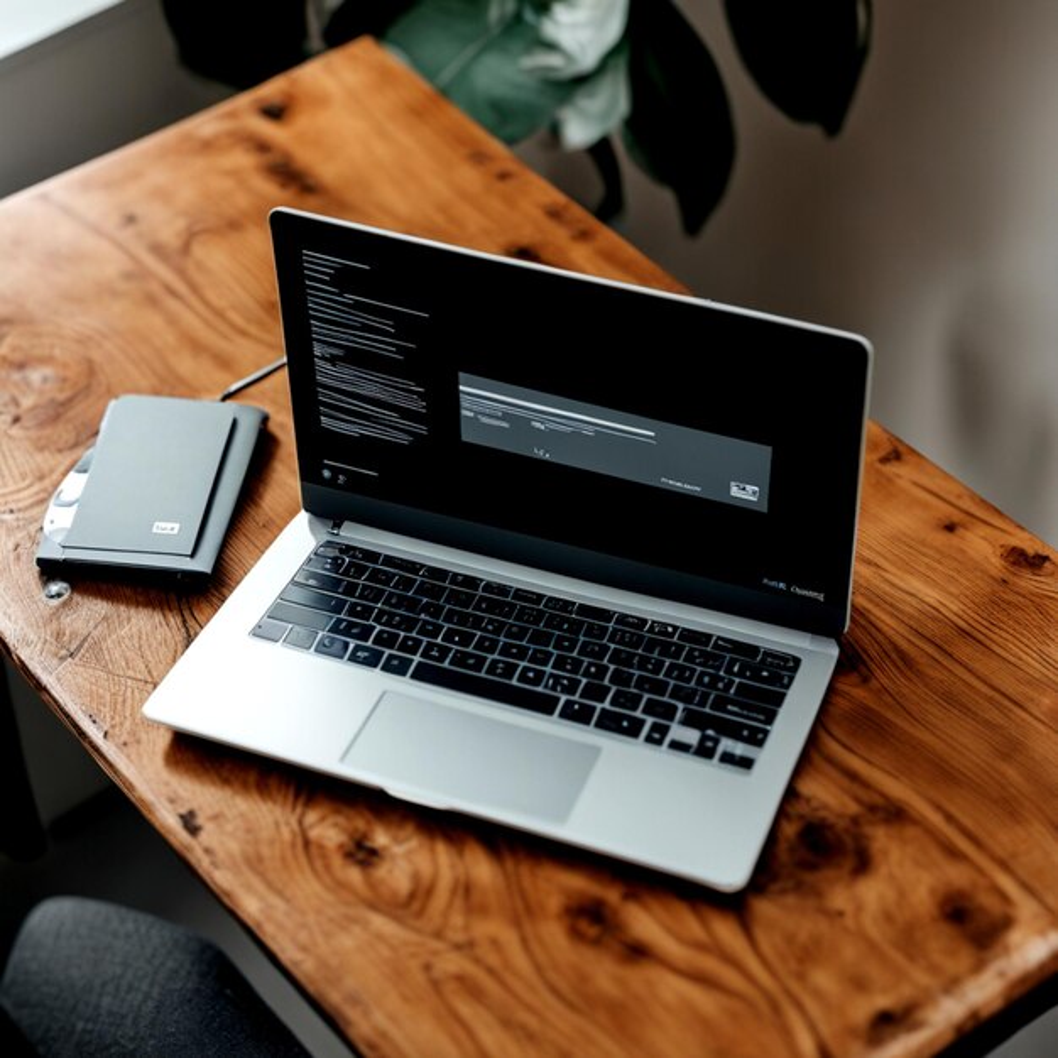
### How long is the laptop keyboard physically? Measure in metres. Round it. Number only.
0.3

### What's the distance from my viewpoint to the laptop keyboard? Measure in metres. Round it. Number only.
1.3

